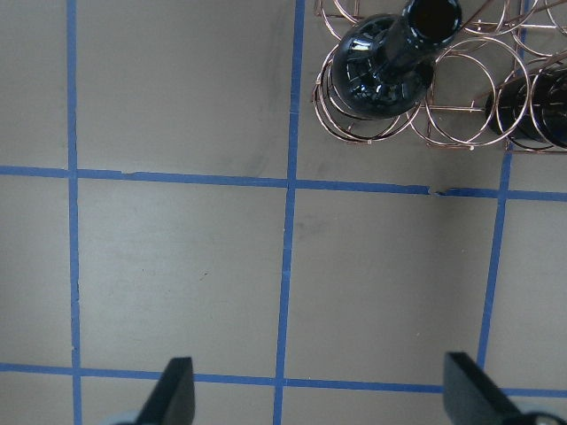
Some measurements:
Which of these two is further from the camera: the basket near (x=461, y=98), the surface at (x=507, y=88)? basket near (x=461, y=98)
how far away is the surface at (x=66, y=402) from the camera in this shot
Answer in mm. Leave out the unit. 499
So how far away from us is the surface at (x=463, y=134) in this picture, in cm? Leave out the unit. 44.8
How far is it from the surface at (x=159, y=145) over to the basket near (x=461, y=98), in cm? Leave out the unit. 33.3
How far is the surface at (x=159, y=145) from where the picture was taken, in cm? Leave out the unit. 45.3
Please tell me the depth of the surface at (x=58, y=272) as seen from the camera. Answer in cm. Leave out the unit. 47.5
